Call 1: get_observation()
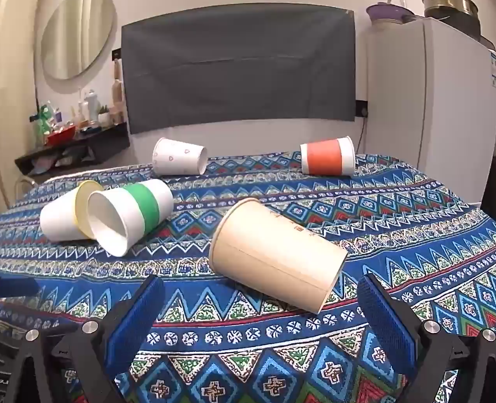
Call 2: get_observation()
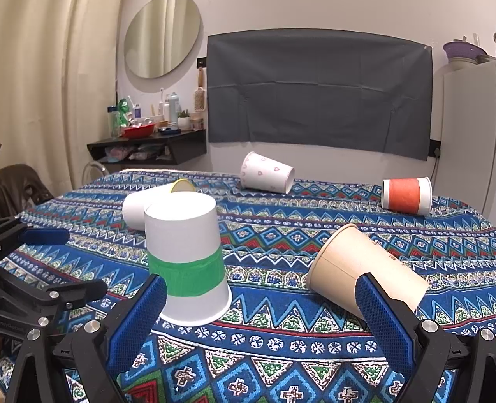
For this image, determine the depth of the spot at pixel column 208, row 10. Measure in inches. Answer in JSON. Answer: {"answer_in": 39.2}
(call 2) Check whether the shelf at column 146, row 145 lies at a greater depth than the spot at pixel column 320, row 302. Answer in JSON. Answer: {"answer": true}
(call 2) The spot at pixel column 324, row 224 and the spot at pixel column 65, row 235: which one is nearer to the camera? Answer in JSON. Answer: {"answer": "spot at pixel column 65, row 235"}
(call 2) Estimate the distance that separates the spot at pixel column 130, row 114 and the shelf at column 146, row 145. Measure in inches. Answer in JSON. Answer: {"answer_in": 14.2}
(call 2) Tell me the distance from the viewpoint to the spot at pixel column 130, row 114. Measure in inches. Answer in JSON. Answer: {"answer_in": 50.0}
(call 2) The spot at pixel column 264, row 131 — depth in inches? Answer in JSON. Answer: {"answer_in": 44.7}
